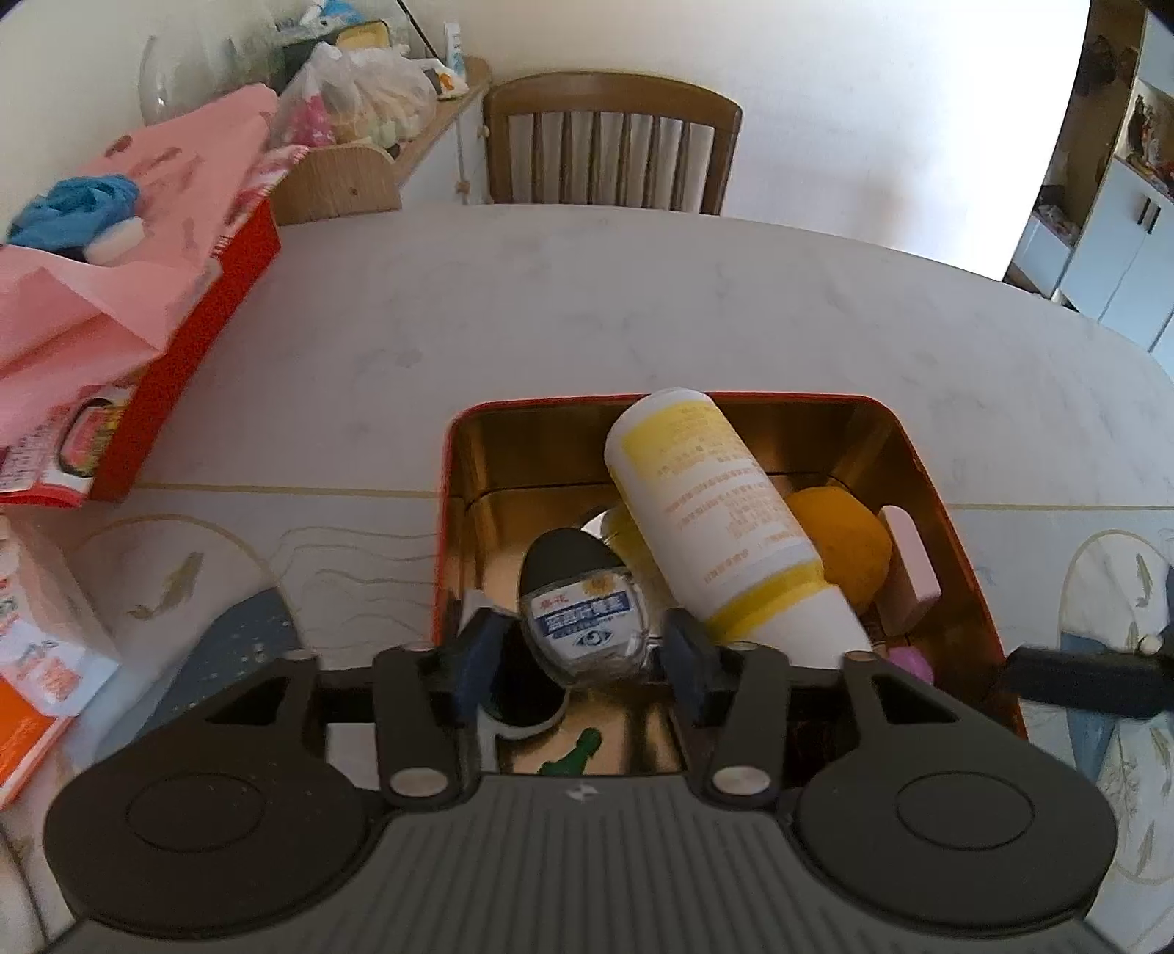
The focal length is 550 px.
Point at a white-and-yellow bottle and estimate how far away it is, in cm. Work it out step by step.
Pixel: (727, 544)
Edge pixels: (666, 581), (785, 504)
Span in pixels = √((785 − 666)² + (581 − 504)²) = 142 px
Physical span ≈ 4.1 cm
Depth = focal length × physical span / span in pixels = 550 × 4.1 / 142 = 15.9 cm
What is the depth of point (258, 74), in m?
0.442
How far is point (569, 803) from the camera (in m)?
0.057
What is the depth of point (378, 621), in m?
0.210
